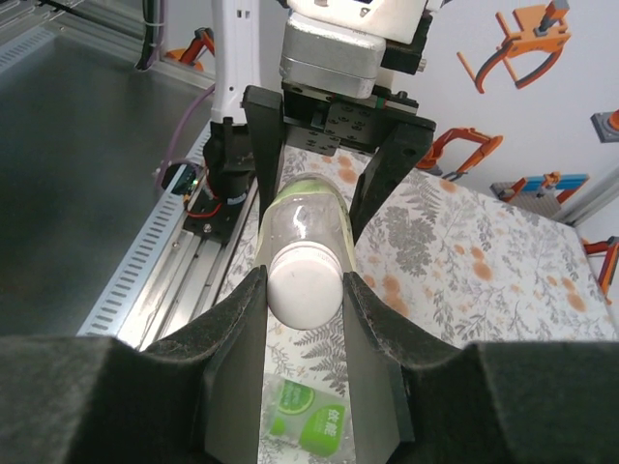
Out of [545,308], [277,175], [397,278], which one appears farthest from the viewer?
[545,308]

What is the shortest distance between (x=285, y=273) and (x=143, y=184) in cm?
51.9

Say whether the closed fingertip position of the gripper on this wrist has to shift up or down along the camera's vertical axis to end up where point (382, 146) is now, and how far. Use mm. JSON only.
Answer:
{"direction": "up", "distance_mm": 71}

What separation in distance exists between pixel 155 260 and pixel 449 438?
521 mm

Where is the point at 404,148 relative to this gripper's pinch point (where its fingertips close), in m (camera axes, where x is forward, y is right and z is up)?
(0.066, 0.055, 0.066)

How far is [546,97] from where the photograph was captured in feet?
2.405

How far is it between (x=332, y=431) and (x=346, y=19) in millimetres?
379

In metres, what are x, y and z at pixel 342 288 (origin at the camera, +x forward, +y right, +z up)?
(0.139, 0.011, -0.021)

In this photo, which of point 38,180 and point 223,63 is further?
point 38,180

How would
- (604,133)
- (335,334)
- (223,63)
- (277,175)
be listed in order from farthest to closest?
1. (604,133)
2. (335,334)
3. (223,63)
4. (277,175)

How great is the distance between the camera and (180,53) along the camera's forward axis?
2.636 feet

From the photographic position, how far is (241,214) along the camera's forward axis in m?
0.603

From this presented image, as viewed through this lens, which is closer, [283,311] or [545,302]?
[283,311]

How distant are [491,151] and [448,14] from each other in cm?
31.7

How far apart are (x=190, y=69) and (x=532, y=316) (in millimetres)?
821

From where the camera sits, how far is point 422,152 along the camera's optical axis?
215 millimetres

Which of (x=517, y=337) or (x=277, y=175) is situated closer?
(x=277, y=175)

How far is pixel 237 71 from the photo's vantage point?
18.59 inches

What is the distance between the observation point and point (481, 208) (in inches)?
31.99

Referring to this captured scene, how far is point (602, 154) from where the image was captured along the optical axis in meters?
0.804

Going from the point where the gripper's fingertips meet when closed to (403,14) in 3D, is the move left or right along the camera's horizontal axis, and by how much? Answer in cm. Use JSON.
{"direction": "right", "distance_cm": 3.8}

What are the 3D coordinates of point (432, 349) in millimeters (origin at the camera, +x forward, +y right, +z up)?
(74, 24, -23)

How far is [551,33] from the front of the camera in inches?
25.65

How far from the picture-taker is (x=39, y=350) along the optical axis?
3.4 cm

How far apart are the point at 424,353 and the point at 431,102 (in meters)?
0.801

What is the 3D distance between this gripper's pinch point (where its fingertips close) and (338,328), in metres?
0.403

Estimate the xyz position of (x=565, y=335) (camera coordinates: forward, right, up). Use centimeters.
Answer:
(65.7, 44.3, -18.4)
